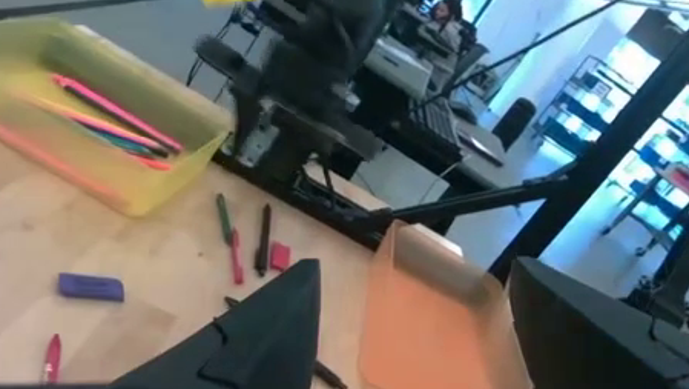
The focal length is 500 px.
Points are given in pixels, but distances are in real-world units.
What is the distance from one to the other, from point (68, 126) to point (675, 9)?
5314 millimetres

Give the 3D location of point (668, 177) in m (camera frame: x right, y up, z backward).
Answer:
(3.155, 0.163, -4.622)

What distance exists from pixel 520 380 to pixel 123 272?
0.419m

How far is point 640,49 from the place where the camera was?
4.488 meters

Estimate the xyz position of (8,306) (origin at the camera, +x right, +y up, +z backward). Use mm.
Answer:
(-242, -81, -370)

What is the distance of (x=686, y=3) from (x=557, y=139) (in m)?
1.593

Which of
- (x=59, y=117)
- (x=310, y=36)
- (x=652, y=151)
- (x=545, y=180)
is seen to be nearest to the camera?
(x=310, y=36)

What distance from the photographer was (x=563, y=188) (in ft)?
2.180

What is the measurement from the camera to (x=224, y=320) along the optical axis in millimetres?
76

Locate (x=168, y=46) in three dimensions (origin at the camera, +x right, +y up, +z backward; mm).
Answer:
(-1144, 960, -3305)

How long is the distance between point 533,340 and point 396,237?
0.615 m

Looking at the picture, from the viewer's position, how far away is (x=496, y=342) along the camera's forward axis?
0.626 m

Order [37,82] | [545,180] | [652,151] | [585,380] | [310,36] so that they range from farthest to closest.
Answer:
[652,151]
[545,180]
[37,82]
[310,36]
[585,380]

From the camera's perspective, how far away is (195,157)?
0.562 metres

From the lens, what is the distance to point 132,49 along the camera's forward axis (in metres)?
2.973

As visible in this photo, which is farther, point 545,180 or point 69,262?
point 545,180

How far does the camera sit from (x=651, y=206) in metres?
4.704

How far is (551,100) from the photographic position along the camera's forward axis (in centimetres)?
479.8

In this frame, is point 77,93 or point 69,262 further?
point 77,93

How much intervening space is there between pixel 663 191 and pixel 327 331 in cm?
517.6

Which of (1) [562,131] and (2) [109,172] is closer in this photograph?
(2) [109,172]

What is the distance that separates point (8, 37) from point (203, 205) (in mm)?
293

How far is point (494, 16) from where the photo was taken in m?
4.820
